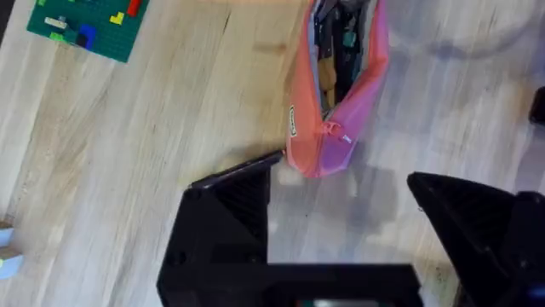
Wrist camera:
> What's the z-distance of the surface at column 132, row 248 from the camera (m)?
About 0.419 meters from the camera.
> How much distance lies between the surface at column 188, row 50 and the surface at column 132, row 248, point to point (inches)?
Straight line: 11.0 inches.
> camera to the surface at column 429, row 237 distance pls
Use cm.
38.9 centimeters.
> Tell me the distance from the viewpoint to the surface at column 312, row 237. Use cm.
40.0 centimeters, roughly.
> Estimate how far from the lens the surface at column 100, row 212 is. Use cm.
About 42.6 centimeters from the camera.
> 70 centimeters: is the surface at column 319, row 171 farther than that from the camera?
No.
